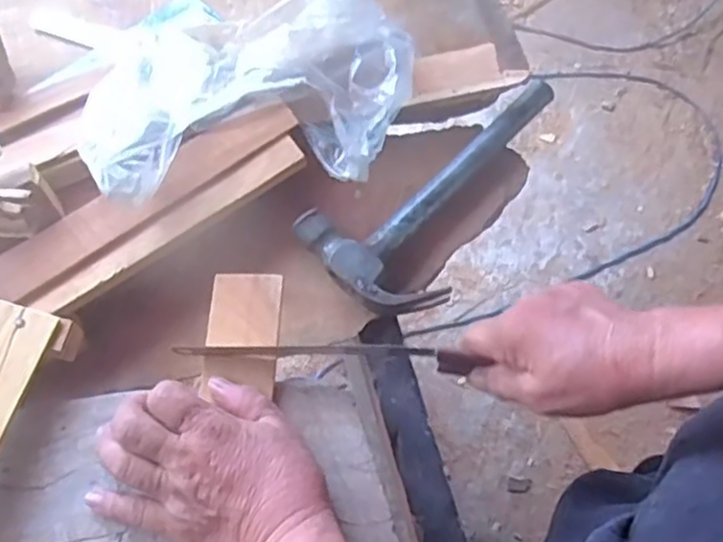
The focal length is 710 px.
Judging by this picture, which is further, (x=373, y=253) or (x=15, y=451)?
(x=373, y=253)

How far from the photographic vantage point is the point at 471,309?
4.138 ft

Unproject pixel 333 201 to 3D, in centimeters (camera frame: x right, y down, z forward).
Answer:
(-2.2, -5.4, 56.0)

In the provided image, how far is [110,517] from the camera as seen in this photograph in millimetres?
412

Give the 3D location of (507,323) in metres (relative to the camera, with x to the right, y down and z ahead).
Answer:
(0.080, 0.029, 0.389)

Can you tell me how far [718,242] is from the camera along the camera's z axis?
1.33 metres

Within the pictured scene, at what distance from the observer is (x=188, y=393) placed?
15.86 inches

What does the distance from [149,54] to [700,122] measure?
3.944 ft

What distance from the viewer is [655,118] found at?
1.41 meters

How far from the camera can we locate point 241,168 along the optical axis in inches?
20.85

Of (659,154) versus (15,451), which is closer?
(15,451)

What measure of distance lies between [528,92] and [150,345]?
1.175 ft

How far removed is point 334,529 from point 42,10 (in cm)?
54.0

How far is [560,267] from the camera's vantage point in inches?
50.99

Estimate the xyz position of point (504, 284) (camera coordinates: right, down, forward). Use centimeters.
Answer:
(25.8, 2.4, 127.8)

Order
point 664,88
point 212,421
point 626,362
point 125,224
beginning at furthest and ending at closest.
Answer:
point 664,88 > point 125,224 > point 212,421 > point 626,362

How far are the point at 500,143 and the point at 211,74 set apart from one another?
0.23 m

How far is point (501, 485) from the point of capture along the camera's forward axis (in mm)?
1145

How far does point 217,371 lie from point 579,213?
1.04 m

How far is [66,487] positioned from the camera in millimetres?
426

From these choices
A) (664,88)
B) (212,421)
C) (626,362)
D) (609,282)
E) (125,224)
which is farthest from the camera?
(664,88)

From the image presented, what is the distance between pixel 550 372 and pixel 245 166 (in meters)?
0.28

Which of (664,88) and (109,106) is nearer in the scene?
(109,106)
